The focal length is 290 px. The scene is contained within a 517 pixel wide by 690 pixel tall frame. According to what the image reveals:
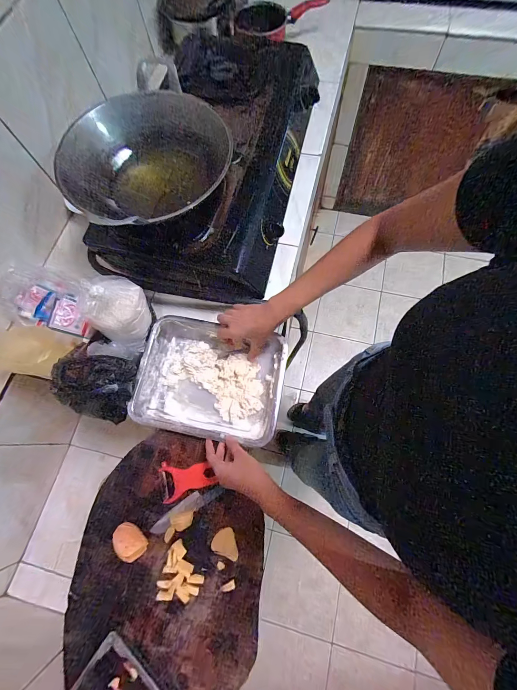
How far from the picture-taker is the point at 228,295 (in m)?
0.620

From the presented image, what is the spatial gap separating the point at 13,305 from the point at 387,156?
5.119ft

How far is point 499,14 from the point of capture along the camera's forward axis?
0.908 metres

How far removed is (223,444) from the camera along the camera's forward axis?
515 mm

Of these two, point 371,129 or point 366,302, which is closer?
point 371,129

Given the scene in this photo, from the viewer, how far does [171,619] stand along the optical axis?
1.471 feet

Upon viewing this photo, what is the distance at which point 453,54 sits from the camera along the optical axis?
955 millimetres

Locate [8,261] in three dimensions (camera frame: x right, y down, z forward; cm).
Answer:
(-54.3, -18.0, 62.4)

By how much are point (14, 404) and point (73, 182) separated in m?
0.509

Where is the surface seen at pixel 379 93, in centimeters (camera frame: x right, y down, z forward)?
(44.6, -92.7, 105.8)

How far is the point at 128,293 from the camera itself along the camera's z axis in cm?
51.1

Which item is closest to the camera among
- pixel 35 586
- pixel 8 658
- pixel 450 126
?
pixel 8 658

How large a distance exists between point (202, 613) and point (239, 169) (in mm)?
803

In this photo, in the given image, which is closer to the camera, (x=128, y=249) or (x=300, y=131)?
(x=128, y=249)

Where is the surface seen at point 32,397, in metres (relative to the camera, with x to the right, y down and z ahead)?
(-0.538, 0.124, 0.684)

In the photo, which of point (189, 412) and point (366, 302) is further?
point (366, 302)

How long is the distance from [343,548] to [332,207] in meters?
1.644

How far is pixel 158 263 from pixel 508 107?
1.381 metres

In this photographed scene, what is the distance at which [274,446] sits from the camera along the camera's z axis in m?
1.289

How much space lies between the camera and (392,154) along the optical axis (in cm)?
133.2

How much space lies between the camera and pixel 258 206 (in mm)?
603

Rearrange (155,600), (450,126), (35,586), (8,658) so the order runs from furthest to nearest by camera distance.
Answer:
(450,126)
(35,586)
(8,658)
(155,600)

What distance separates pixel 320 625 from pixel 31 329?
1.389 meters
